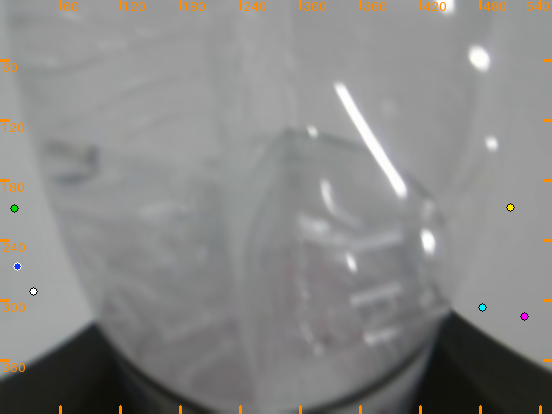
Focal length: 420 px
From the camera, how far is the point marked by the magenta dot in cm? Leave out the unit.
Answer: 25.5
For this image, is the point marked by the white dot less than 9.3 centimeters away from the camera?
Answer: no
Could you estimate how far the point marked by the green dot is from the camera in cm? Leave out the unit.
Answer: 32.0
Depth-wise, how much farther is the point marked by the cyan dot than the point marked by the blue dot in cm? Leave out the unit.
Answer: 6.4
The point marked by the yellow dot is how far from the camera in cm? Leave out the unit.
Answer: 28.1
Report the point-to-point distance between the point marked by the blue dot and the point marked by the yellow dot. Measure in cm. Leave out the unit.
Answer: 28.7
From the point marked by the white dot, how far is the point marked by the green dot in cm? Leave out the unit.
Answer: 15.1
